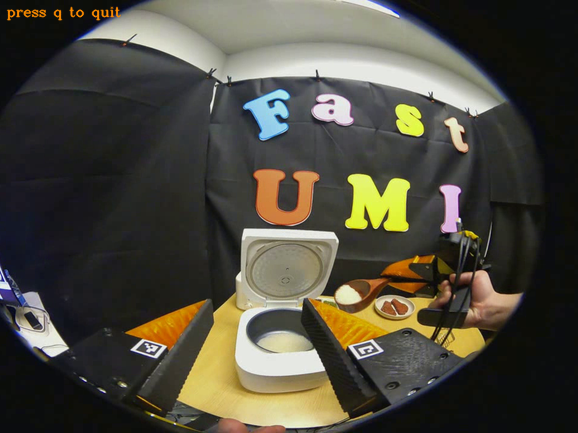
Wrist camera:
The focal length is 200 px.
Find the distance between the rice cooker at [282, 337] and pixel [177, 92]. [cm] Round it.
121 centimeters
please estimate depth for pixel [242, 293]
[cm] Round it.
63 centimeters
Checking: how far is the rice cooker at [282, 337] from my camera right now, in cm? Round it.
45 centimeters
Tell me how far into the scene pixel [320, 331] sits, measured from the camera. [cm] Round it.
10 centimeters
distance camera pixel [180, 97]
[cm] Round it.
65 centimeters
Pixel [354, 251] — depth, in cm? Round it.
90 centimeters
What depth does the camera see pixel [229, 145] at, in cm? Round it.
91 centimeters
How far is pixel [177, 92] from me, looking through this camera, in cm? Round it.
63 centimeters
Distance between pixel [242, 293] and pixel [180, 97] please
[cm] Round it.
105 centimeters
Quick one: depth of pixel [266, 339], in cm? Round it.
44 centimeters
